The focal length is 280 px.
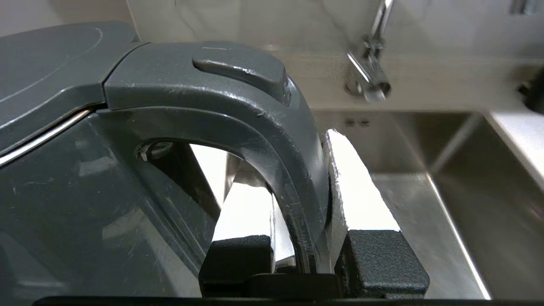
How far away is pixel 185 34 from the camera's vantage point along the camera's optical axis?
0.503 meters

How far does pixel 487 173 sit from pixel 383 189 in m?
0.205

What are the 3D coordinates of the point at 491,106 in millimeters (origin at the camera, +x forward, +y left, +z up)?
(537, -428, 99)

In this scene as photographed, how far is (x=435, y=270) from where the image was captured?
55.0 centimetres

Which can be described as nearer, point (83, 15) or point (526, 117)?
point (83, 15)

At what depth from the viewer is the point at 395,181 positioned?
2.238 ft

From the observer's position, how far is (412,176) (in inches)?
27.09

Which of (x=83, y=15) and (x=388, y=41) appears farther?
(x=388, y=41)

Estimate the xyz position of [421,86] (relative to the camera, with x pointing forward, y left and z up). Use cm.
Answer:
(56.5, -30.5, 14.6)

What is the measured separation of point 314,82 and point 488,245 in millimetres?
461

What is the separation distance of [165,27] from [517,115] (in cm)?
67.6

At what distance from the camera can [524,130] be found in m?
0.497

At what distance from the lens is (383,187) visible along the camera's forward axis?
667mm

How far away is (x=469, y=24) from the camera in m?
0.512

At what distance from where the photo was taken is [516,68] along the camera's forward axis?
58.5 centimetres

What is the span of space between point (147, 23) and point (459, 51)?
1.982 feet

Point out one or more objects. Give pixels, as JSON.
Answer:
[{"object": "electric kettle", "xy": [85, 191]}]
